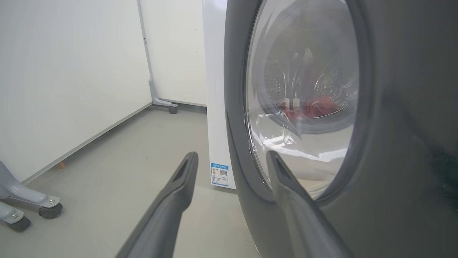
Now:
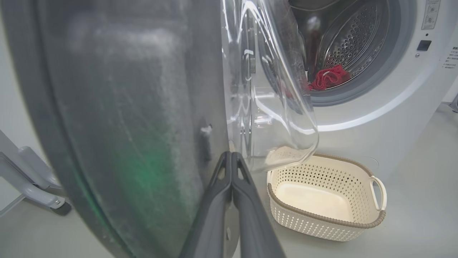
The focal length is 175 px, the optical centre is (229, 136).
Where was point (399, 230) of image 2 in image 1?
out of view
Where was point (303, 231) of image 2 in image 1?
out of view
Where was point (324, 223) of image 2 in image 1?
out of view
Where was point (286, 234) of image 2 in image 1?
out of view
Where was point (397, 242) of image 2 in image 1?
out of view
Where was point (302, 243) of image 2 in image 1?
out of view
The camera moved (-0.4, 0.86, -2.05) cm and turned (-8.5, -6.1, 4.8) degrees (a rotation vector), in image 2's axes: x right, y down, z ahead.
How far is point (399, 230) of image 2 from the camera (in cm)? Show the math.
Match in image 1: out of view, so can't triangulate
Depth by eye ≈ 53.7 cm
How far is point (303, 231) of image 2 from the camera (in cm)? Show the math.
Match in image 1: out of view, so can't triangulate
Depth by eye ≈ 48.3 cm
